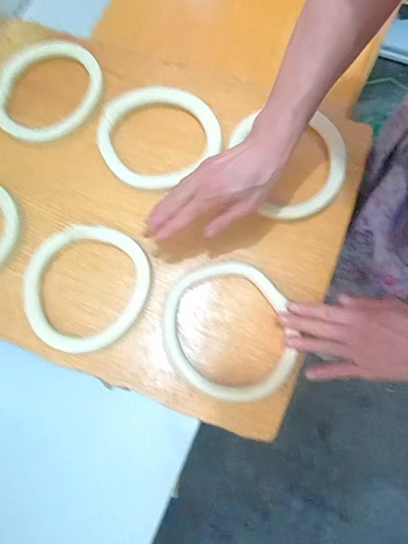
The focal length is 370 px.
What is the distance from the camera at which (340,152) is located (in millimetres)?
478

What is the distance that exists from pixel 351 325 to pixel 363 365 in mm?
43

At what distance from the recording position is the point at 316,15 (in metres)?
0.32

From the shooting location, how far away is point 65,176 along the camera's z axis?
509mm

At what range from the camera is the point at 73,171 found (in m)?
0.51

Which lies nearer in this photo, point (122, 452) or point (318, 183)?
point (318, 183)

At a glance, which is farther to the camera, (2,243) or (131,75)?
(131,75)

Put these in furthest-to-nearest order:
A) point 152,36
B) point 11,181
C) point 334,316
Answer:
point 152,36
point 11,181
point 334,316

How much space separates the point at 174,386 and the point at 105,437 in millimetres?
298

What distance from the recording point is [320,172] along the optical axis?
0.49 m

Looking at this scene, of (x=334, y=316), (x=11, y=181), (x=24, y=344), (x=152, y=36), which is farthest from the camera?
(x=152, y=36)

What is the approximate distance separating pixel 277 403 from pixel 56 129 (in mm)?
469

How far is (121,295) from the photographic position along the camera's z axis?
459mm

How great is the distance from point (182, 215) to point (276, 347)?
0.628 feet

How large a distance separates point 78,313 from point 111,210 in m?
0.14

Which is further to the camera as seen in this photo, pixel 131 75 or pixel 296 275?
pixel 131 75

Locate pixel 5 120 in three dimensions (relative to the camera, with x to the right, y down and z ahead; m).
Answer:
(-0.280, -0.213, 0.519)

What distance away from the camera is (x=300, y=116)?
34.9 centimetres

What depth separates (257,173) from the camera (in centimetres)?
36.3

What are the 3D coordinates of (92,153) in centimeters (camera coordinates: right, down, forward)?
(-15.6, -16.7, 51.8)

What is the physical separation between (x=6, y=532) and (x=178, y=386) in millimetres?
352

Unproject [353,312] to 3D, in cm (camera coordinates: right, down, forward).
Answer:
(16.3, 4.4, 40.0)

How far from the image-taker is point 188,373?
1.384 feet
